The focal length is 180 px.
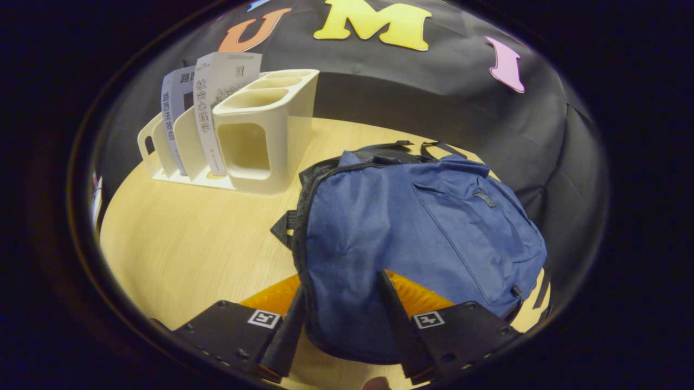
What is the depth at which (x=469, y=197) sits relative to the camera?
0.259 meters

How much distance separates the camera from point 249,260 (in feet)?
0.672

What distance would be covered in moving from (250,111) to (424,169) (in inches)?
10.91

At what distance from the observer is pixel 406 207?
8.88 inches

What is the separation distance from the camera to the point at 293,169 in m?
0.312

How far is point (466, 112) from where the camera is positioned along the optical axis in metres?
0.418

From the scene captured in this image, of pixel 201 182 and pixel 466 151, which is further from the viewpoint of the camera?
pixel 466 151

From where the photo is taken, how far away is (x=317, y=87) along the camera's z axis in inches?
18.12

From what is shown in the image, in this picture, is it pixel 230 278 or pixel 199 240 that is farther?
pixel 199 240

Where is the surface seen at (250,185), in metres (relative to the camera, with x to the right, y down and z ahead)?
(-0.160, -0.052, 0.279)

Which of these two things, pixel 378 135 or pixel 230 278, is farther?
pixel 378 135

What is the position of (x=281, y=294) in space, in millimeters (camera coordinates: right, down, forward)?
(-42, 63, 104)

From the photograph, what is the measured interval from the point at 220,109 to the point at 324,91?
440mm

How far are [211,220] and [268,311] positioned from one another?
0.239 meters

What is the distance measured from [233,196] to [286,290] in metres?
0.245

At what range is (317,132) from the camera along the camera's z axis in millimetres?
487

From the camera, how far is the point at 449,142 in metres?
0.554

